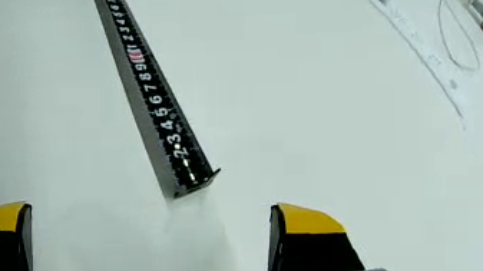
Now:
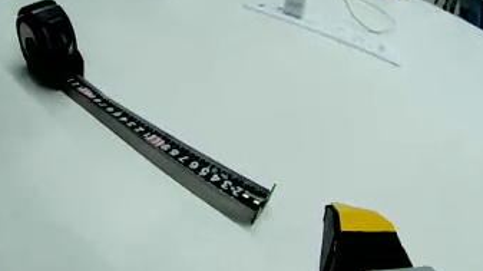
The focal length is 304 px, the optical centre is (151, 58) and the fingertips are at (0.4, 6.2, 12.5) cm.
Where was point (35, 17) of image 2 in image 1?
out of view
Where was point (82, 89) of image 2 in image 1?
out of view
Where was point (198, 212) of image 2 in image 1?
[136, 159]
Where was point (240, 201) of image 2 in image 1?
[173, 167]
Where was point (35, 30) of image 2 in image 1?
out of view
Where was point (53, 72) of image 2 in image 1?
out of view
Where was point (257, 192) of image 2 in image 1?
[199, 166]
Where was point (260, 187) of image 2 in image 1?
[205, 161]
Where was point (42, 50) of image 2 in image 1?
out of view
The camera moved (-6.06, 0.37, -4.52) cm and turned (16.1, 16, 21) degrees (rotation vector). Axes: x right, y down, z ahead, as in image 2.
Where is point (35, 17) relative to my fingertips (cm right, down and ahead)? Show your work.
Same point in image 1: out of view, so can't triangulate
Depth by eye ≈ 29.9 cm
Right of the camera ≈ -12.2 cm
Down from the camera ≈ -4.2 cm
Offset = (right, down, depth) − fingertips = (-12.2, -4.2, 29.9) − (0.4, 6.2, 12.5) = (-12.6, -10.4, 17.4) cm
Would closing now pinch that exact spot? no
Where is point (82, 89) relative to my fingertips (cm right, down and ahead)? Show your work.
Same point in image 1: out of view, so can't triangulate
Depth by eye ≈ 30.8 cm
Right of the camera ≈ -7.2 cm
Down from the camera ≈ 3.2 cm
Offset = (right, down, depth) − fingertips = (-7.2, 3.2, 30.8) − (0.4, 6.2, 12.5) = (-7.6, -3.0, 18.3) cm
Would closing now pinch that exact spot? no
